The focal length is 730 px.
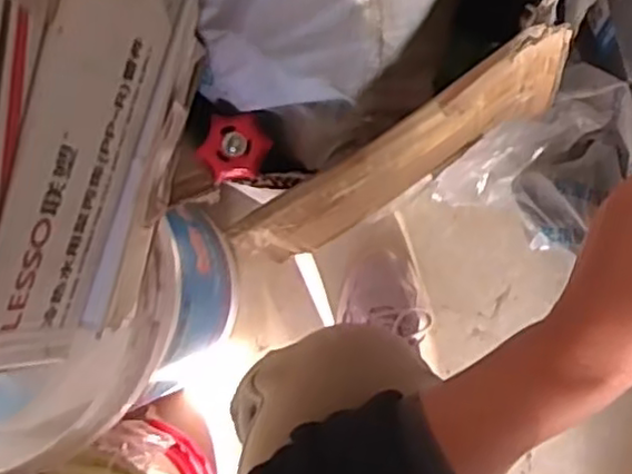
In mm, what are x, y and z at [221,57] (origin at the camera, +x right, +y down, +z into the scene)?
(-70, -135, 562)

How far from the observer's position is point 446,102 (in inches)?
20.24

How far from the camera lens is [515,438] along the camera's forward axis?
314 mm

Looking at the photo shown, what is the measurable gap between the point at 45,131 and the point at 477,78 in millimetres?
291

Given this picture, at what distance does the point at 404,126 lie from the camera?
0.518 m

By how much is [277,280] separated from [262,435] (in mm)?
480

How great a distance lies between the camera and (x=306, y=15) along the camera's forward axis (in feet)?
1.728

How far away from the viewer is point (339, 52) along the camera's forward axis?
536mm

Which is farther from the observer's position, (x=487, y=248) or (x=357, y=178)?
(x=487, y=248)

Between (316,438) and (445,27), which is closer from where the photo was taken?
(316,438)

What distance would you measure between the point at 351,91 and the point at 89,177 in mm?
214

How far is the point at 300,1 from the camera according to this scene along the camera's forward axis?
0.522 metres

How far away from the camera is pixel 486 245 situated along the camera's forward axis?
89.5cm

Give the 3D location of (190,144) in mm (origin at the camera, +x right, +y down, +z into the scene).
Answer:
(-98, -74, 594)

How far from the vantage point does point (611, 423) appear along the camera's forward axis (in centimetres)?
83.7

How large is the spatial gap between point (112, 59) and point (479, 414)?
259 millimetres

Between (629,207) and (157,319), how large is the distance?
1.297 feet

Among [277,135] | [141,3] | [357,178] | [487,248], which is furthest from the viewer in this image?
[487,248]

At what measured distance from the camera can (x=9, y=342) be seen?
1.272 feet

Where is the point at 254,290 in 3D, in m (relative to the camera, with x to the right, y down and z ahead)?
(-0.074, 0.066, 0.914)

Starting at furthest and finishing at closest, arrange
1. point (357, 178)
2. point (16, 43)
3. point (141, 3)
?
1. point (357, 178)
2. point (141, 3)
3. point (16, 43)

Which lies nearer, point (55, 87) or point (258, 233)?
point (55, 87)

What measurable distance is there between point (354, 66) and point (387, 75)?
30mm
